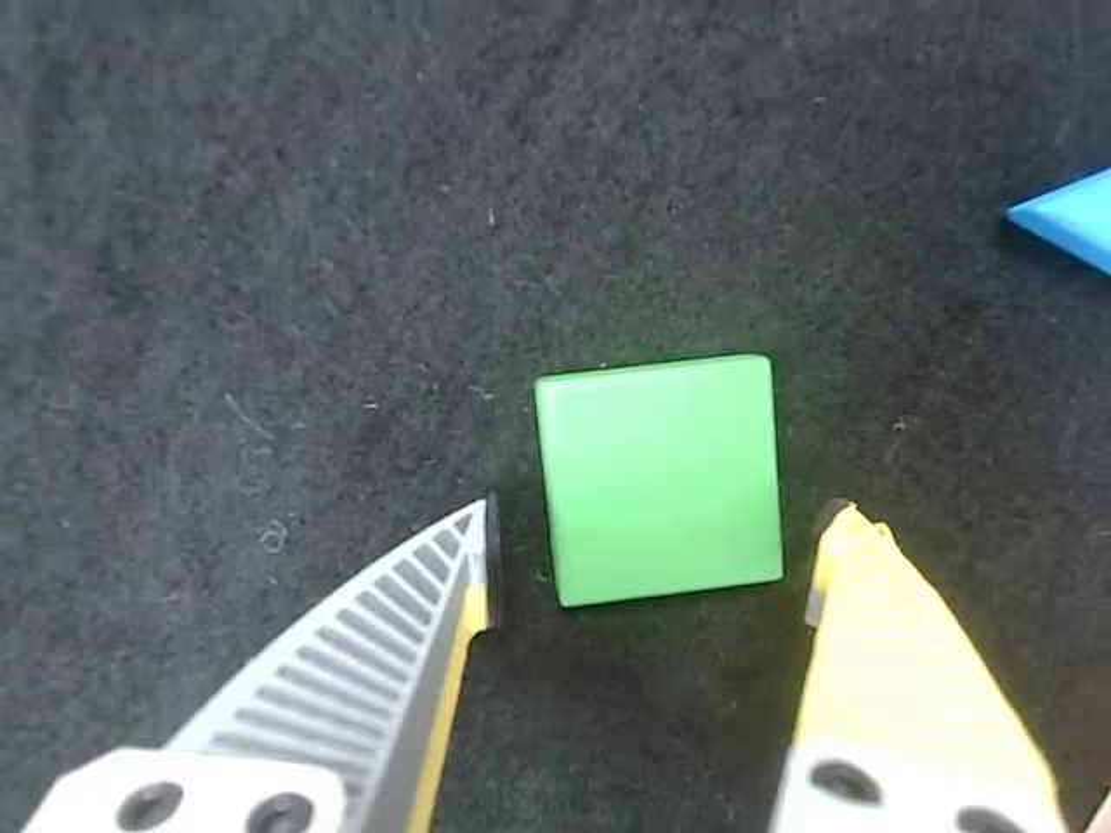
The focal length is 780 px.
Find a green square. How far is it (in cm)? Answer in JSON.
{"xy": [655, 472], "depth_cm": 12.6}
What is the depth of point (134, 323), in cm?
12.8
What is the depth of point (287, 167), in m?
0.13
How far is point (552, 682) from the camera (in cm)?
14.0
